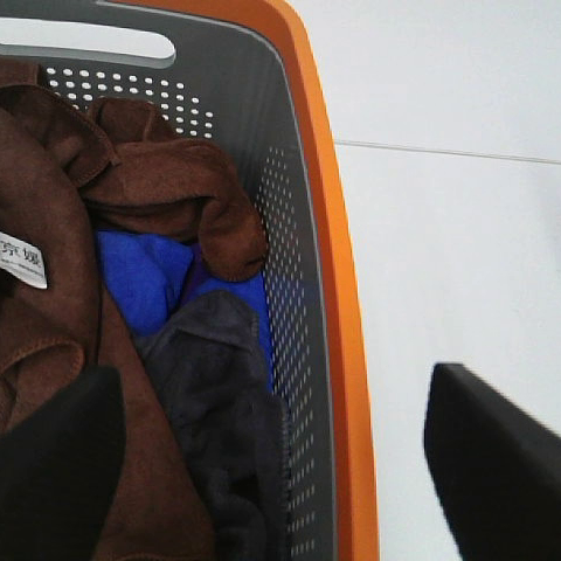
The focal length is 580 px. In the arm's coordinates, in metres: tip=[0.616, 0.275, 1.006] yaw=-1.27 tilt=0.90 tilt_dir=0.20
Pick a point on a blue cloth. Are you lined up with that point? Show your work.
Blue cloth: at (144, 268)
Spot straight below the gripper: (215, 508)
Gap right in the image ~ -0.050 m
Gap up in the image ~ 0.141 m
Image right, in the arm's axes = (cos(yaw), sin(yaw)) = (cos(-1.27), sin(-1.27)) = (0.296, -0.955)
Image up, in the arm's axes = (-sin(yaw), cos(yaw)) = (0.955, 0.296)
Move = gap right * image right + gap up * image up = -0.050 * (0.296, -0.955) + 0.141 * (0.955, 0.296) = (0.120, 0.089) m
New position = tip + move = (0.616, 0.275) + (0.120, 0.089) = (0.736, 0.364) m
Distance to move = sqrt(0.120**2 + 0.089**2) = 0.149 m
Lined up (within 0.02 m)? 0.149 >= 0.02, so no
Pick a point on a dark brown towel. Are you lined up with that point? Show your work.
Dark brown towel: at (4, 154)
Spot straight below the gripper: (215, 508)
Gap right in the image ~ -0.135 m
Gap up in the image ~ 0.189 m
Image right, in the arm's axes = (cos(yaw), sin(yaw)) = (cos(-1.27), sin(-1.27)) = (0.296, -0.955)
Image up, in the arm's axes = (-sin(yaw), cos(yaw)) = (0.955, 0.296)
Move = gap right * image right + gap up * image up = -0.135 * (0.296, -0.955) + 0.189 * (0.955, 0.296) = (0.141, 0.185) m
New position = tip + move = (0.616, 0.275) + (0.141, 0.185) = (0.757, 0.460) m
Distance to move = sqrt(0.141**2 + 0.185**2) = 0.233 m
Lined up (within 0.02 m)? 0.233 >= 0.02, so no
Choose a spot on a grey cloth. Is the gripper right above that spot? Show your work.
Grey cloth: at (203, 361)
Spot straight below the gripper: (215, 508)
Gap right in the image ~ -0.009 m
Gap up in the image ~ 0.082 m
Image right, in the arm's axes = (cos(yaw), sin(yaw)) = (cos(-1.27), sin(-1.27)) = (0.296, -0.955)
Image up, in the arm's axes = (-sin(yaw), cos(yaw)) = (0.955, 0.296)
Move = gap right * image right + gap up * image up = -0.009 * (0.296, -0.955) + 0.082 * (0.955, 0.296) = (0.076, 0.033) m
New position = tip + move = (0.616, 0.275) + (0.076, 0.033) = (0.692, 0.308) m
Distance to move = sqrt(0.076**2 + 0.033**2) = 0.083 m
Lined up (within 0.02 m)? 0.083 >= 0.02, so no
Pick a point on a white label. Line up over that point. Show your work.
White label: at (14, 256)
Spot straight below the gripper: (215, 508)
Gap right in the image ~ -0.109 m
Gap up in the image ~ 0.113 m
Image right, in the arm's axes = (cos(yaw), sin(yaw)) = (cos(-1.27), sin(-1.27)) = (0.296, -0.955)
Image up, in the arm's axes = (-sin(yaw), cos(yaw)) = (0.955, 0.296)
Move = gap right * image right + gap up * image up = -0.109 * (0.296, -0.955) + 0.113 * (0.955, 0.296) = (0.076, 0.138) m
New position = tip + move = (0.616, 0.275) + (0.076, 0.138) = (0.692, 0.413) m
Distance to move = sqrt(0.076**2 + 0.138**2) = 0.158 m
Lined up to begin with (within 0.02 m)? 0.158 >= 0.02, so no
